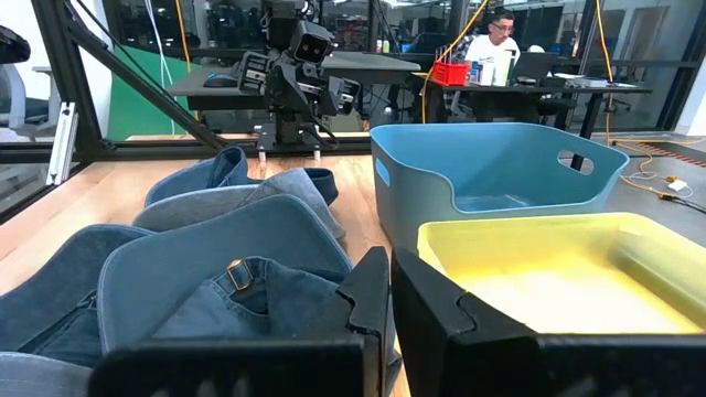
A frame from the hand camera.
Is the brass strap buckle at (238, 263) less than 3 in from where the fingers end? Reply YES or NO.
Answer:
NO
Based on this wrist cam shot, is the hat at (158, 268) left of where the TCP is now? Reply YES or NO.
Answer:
YES
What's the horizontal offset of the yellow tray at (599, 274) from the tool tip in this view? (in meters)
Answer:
0.254 m right
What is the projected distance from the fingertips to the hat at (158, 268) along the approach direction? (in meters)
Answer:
0.122 m
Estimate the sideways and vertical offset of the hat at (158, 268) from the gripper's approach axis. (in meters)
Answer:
0.152 m left / 0.079 m down
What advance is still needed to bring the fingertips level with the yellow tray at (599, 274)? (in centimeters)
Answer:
24.0 cm
